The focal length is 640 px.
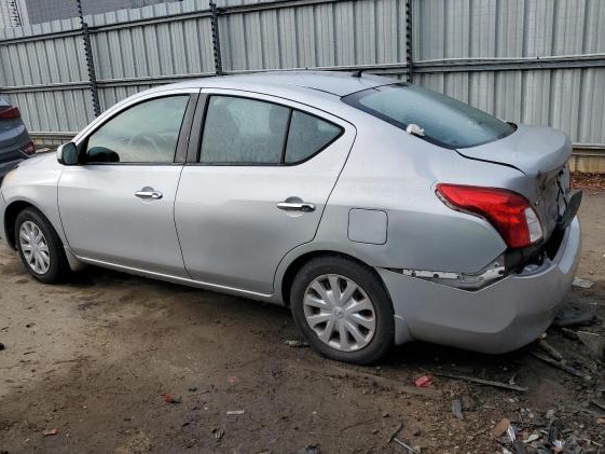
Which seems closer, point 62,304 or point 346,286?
point 346,286

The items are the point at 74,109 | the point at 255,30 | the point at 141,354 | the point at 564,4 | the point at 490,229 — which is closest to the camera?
the point at 490,229

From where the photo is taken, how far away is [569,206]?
11.8 feet

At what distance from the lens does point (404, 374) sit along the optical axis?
141 inches

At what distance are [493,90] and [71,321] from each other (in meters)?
6.01

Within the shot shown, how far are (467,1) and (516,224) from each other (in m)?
5.85

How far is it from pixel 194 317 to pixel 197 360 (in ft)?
2.15

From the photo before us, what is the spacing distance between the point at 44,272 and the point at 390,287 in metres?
3.22

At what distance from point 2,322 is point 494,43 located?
648cm

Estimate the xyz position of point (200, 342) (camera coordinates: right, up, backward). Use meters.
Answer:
(-0.67, -0.75, -4.11)

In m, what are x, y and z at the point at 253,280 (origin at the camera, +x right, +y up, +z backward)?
(-0.30, -0.33, -3.90)

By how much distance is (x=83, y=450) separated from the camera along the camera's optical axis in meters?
3.04

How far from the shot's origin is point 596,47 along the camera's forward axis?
7.53m

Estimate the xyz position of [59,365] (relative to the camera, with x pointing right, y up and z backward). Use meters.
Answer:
(-1.51, -0.86, -3.89)

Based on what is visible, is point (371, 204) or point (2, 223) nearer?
point (371, 204)

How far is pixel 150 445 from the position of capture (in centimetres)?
305

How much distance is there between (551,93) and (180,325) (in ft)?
18.8

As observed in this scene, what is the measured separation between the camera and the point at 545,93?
792 cm

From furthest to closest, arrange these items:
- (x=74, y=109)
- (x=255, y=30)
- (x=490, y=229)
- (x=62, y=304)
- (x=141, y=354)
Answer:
(x=74, y=109) → (x=255, y=30) → (x=62, y=304) → (x=141, y=354) → (x=490, y=229)

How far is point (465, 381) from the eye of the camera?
3.47 m

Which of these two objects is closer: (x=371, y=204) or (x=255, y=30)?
(x=371, y=204)

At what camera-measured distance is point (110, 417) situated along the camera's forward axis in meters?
3.30

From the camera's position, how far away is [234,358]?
3.88m
